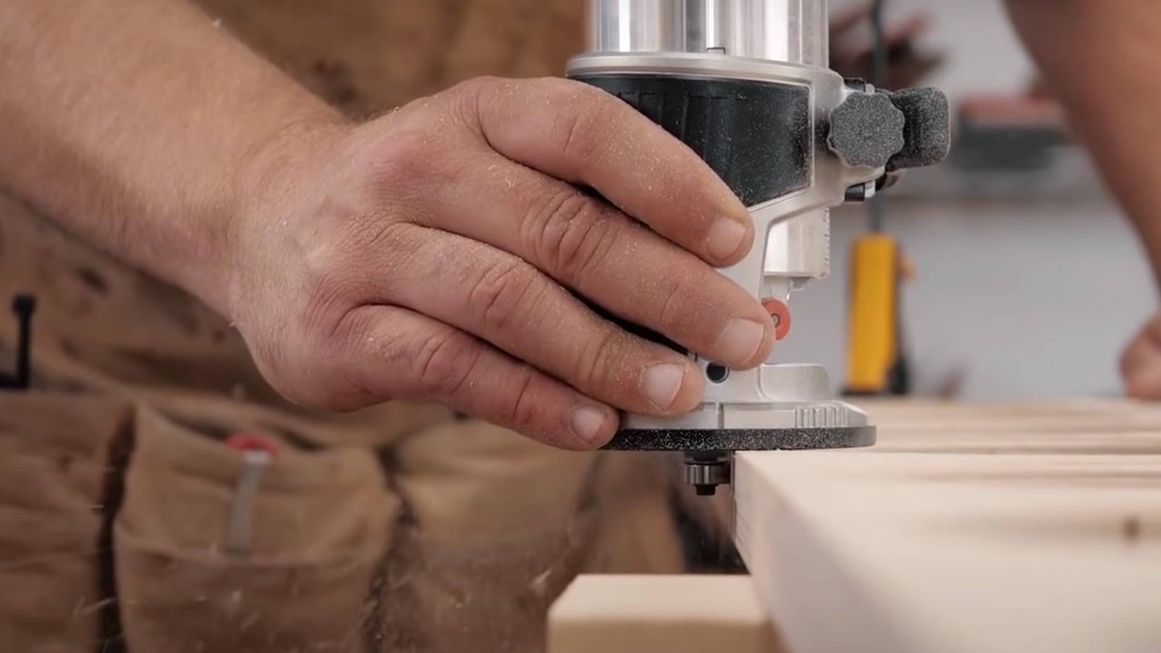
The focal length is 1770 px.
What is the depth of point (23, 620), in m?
0.77
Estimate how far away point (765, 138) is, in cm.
48.6
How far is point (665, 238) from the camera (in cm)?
48.8
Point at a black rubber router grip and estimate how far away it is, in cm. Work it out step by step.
Position in the image: (728, 127)
Opposite edges: (572, 76), (808, 161)
Span in pixels = √((808 − 572)² + (161 − 76)²) = 251 px
Actual span ≈ 6.9 cm
Depth = focal length × actual span / span in pixels = 1770 × 6.9 / 251 = 48.7 cm
